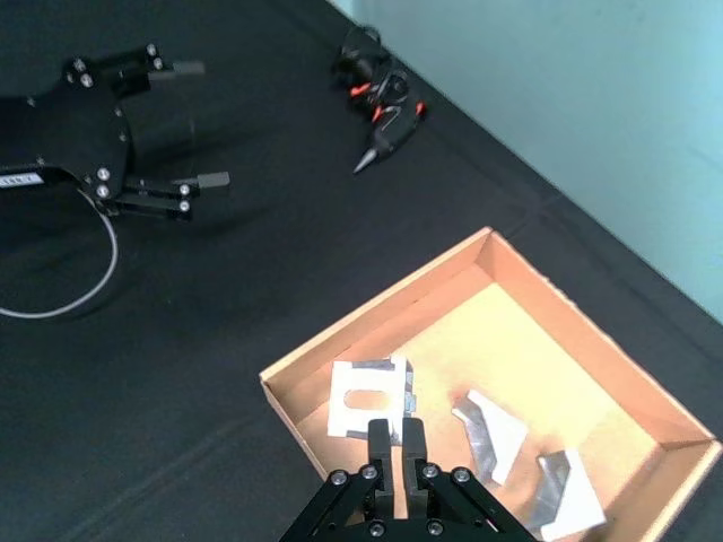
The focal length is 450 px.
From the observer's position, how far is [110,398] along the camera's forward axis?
0.925ft

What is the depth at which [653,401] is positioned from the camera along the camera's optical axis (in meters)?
0.290

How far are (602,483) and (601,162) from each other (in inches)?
21.13

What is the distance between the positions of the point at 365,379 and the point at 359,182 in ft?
0.865

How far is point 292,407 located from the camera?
0.290 meters

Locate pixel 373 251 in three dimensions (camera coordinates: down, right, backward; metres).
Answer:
(-0.017, 0.011, -0.366)

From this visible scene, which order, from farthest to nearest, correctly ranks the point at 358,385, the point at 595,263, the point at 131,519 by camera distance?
the point at 595,263 > the point at 131,519 > the point at 358,385

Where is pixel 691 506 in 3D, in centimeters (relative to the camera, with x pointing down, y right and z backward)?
(15.1, 21.4, -28.5)

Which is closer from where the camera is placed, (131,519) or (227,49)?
(131,519)

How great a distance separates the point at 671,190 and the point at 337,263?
0.524 meters

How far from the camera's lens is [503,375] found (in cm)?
31.6

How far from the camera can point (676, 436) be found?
0.947 feet

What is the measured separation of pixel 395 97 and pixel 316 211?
0.447ft

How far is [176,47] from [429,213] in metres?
0.336

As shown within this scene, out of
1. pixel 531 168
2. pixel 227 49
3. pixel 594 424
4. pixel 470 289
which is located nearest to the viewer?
pixel 594 424

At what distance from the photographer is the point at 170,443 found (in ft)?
0.893

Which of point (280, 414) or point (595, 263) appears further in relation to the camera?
point (595, 263)

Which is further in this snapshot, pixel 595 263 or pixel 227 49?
pixel 227 49

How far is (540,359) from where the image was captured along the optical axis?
1.070 ft

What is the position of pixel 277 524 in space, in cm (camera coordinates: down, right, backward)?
(14.6, -4.8, -25.5)

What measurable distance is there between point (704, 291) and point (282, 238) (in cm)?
62.9

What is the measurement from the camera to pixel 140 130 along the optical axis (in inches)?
16.06

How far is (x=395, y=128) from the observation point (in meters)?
0.418
